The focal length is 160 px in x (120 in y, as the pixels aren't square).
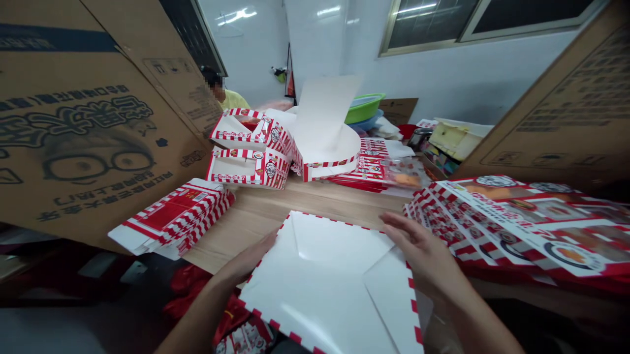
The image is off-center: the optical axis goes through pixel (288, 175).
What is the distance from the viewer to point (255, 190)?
0.63 meters

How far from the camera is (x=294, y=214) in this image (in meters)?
0.32

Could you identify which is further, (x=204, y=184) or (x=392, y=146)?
(x=392, y=146)

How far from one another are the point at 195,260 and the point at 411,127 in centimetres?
121.1

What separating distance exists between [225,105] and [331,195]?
1.46m

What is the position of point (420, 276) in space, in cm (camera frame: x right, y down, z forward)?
(16.9, 17.1, 19.8)

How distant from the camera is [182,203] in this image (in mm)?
447

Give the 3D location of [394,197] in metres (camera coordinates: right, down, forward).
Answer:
(0.349, 0.097, 0.512)

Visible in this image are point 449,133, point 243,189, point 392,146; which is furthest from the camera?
point 392,146

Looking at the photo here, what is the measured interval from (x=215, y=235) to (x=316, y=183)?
1.359ft

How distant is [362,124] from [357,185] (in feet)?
1.57

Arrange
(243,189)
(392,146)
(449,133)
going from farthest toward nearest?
(392,146)
(243,189)
(449,133)

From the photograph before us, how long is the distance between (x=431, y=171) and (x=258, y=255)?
0.70m

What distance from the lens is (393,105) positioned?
1612mm

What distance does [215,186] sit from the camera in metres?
0.50

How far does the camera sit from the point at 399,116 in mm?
1686

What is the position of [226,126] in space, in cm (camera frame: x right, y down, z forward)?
(-22.1, -23.0, 54.8)

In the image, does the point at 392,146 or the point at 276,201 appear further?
the point at 392,146

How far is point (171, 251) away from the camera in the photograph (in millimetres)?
406

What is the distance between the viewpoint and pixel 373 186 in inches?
21.64

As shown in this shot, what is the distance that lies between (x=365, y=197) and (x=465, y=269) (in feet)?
0.96

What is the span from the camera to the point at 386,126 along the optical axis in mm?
791
